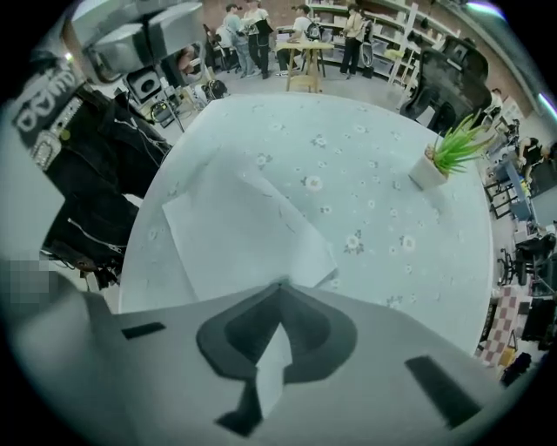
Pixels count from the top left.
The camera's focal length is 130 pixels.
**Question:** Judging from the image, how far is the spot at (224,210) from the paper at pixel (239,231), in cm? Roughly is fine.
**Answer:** 4 cm

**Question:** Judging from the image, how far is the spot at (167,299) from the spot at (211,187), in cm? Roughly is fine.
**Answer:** 18 cm

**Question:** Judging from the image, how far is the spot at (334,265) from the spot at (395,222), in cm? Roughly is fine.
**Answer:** 10 cm

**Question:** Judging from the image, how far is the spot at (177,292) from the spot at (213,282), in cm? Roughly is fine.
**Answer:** 6 cm

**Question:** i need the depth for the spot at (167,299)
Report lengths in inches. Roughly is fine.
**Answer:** 5 in

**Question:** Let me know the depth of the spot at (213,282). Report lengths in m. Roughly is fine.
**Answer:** 0.14 m

